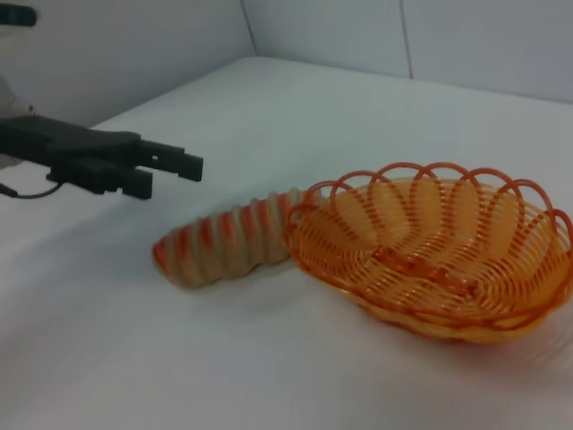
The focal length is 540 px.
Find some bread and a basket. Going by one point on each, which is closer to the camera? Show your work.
Bread: pixel (227, 247), depth ~ 41.6 cm
Basket: pixel (431, 251), depth ~ 37.0 cm
Depths: 37.0 < 41.6
Closer: basket
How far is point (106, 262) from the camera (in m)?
0.503
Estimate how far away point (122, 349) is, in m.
0.393
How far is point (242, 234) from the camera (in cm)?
42.0
